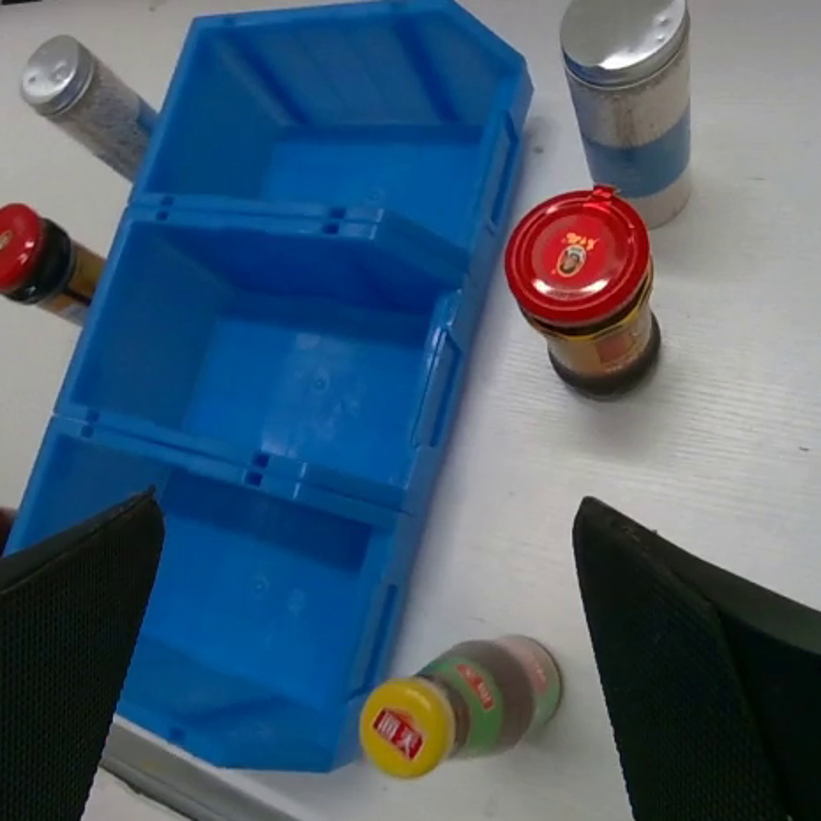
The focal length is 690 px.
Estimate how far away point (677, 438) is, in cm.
40.8
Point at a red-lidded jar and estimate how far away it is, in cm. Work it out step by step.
Pixel: (578, 253)
Endpoints: (533, 324), (651, 260)
Apparent size = √((651 - 533)² + (324 - 260)²) = 134 px
True size ≈ 5.8 cm
Depth = focal length × true size / apparent size = 690 × 5.8 / 134 = 29.9 cm
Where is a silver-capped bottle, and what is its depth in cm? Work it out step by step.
Pixel: (67, 85)
Endpoints: (70, 132), (114, 74)
Apparent size = √((114 - 70)² + (132 - 74)²) = 73 px
True size ≈ 5.3 cm
Depth = focal length × true size / apparent size = 690 × 5.3 / 73 = 50.1 cm
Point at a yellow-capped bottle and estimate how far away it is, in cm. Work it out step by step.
Pixel: (484, 694)
Endpoints: (436, 660), (483, 754)
Apparent size = √((483 - 436)² + (754 - 660)²) = 105 px
True size ≈ 4.1 cm
Depth = focal length × true size / apparent size = 690 × 4.1 / 105 = 26.9 cm
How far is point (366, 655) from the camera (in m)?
0.408
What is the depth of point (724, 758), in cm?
8.2
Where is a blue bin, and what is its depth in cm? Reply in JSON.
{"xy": [267, 368], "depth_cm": 53.4}
